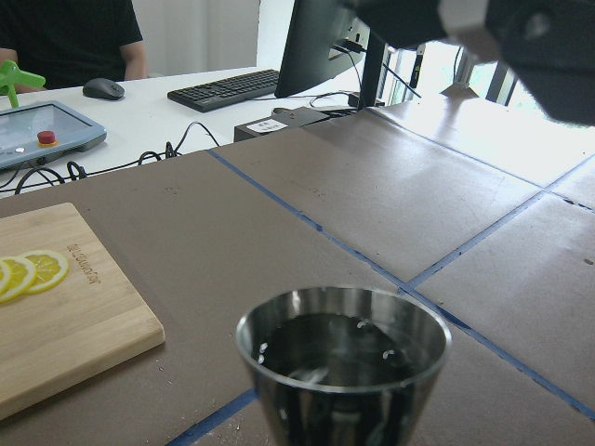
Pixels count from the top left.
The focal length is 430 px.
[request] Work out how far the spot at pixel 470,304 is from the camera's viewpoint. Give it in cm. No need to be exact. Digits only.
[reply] 46
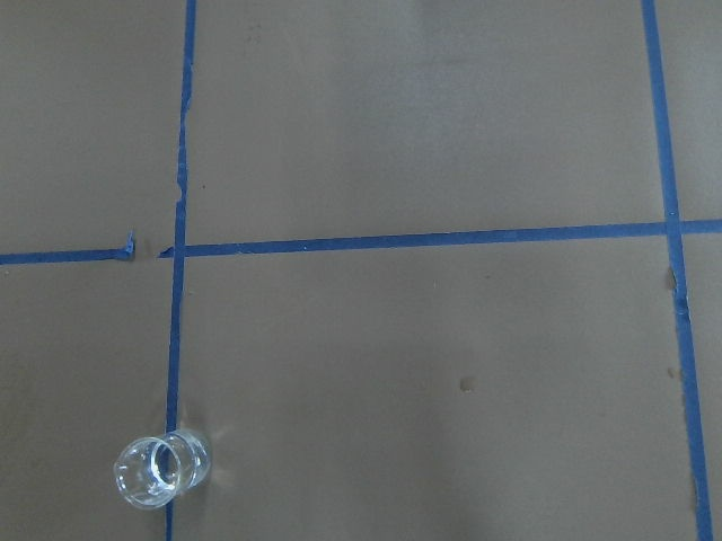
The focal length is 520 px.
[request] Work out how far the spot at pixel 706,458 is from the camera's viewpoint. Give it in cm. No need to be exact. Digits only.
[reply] 37
